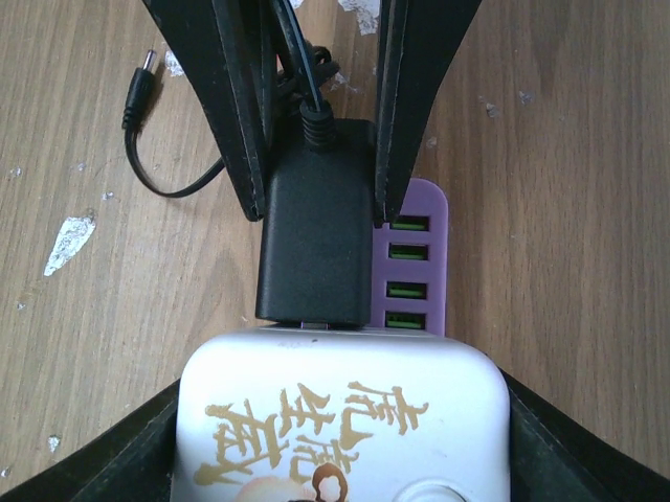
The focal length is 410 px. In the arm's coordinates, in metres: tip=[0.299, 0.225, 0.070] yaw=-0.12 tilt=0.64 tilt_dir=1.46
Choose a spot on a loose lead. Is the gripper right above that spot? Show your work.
Loose lead: at (139, 99)
Where the gripper would land: (338, 393)
Offset right in the picture ≈ -0.085 m
Offset up in the picture ≈ 0.111 m
Picture right, in the arm's axes = (cos(yaw), sin(yaw)) = (cos(-0.12), sin(-0.12)) = (0.993, -0.120)
Picture up, in the arm's axes = (-sin(yaw), cos(yaw)) = (0.120, 0.993)
Move = offset right * picture right + offset up * picture up = -0.085 * (0.993, -0.120) + 0.111 * (0.120, 0.993) = (-0.071, 0.120) m
New position = tip + move = (0.299, 0.225) + (-0.071, 0.120) = (0.228, 0.345) m
Length of the move = sqrt((-0.071)^2 + 0.120^2) = 0.139 m
Lined up (within 0.02 m)? 0.139 >= 0.02, so no
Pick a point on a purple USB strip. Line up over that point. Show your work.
Purple USB strip: at (414, 261)
Where the gripper would land: (338, 393)
Offset right in the picture ≈ 0.024 m
Offset up in the picture ≈ 0.035 m
Picture right, in the arm's axes = (cos(yaw), sin(yaw)) = (cos(-0.12), sin(-0.12)) = (0.993, -0.120)
Picture up, in the arm's axes = (-sin(yaw), cos(yaw)) = (0.120, 0.993)
Move = offset right * picture right + offset up * picture up = 0.024 * (0.993, -0.120) + 0.035 * (0.120, 0.993) = (0.028, 0.032) m
New position = tip + move = (0.299, 0.225) + (0.028, 0.032) = (0.327, 0.257) m
Length of the move = sqrt(0.028^2 + 0.032^2) = 0.043 m
Lined up before the move (within 0.02 m)? 0.043 >= 0.02, so no
